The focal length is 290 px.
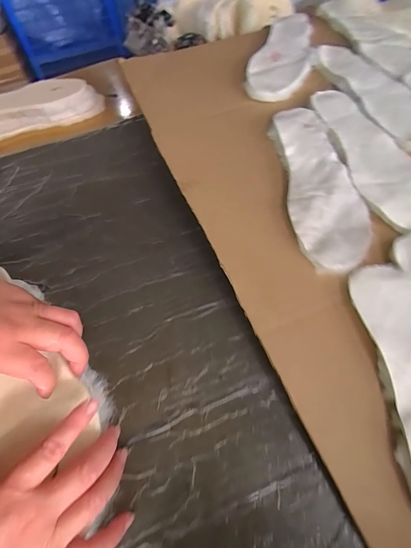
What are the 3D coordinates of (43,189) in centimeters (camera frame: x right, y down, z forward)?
(-27.1, -14.2, 48.8)

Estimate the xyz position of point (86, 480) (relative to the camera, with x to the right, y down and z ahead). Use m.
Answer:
(-0.088, 0.153, 0.216)

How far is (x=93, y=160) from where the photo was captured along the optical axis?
54.0 centimetres

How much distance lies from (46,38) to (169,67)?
201.7 centimetres

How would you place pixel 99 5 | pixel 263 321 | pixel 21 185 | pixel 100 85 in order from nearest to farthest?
pixel 263 321 < pixel 21 185 < pixel 100 85 < pixel 99 5

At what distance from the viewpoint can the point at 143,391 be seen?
0.300 meters

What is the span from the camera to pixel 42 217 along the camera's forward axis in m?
0.455

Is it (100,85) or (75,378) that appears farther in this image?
(100,85)

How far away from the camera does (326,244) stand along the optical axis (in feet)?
1.107

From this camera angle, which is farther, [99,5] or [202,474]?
[99,5]

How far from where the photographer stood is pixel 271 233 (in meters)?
0.367

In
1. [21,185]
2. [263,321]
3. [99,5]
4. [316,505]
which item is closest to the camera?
[316,505]

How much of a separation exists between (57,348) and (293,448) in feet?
0.748

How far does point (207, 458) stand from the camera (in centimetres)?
26.3

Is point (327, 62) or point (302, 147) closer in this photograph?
point (302, 147)

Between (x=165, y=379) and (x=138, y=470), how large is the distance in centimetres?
8.1

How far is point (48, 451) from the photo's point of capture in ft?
0.693

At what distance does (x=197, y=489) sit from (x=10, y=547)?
13.5 centimetres

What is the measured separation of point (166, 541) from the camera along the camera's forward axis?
23.2cm

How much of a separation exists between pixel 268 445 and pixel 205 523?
8.0 cm

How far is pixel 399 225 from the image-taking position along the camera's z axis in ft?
1.156

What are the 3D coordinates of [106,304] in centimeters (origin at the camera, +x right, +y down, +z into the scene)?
(-12.2, 3.7, 35.8)

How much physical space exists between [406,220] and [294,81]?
306 millimetres
